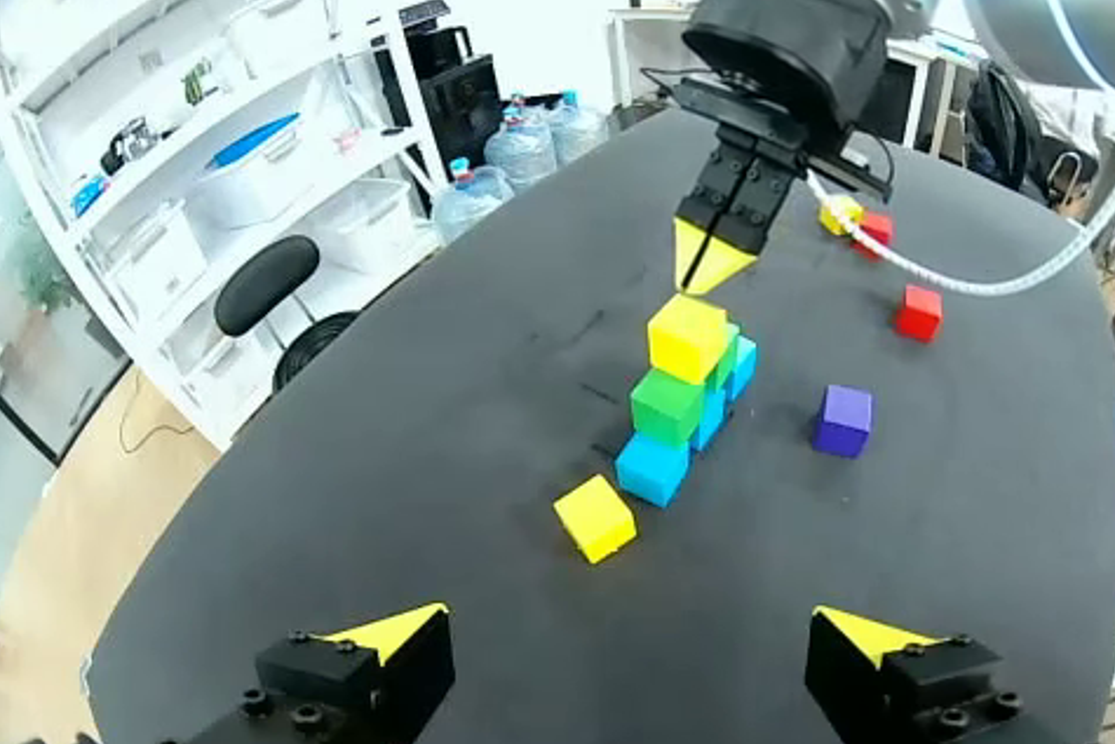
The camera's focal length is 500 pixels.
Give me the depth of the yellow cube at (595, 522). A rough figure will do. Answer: About 25 centimetres
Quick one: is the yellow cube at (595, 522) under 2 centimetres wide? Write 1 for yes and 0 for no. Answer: 0
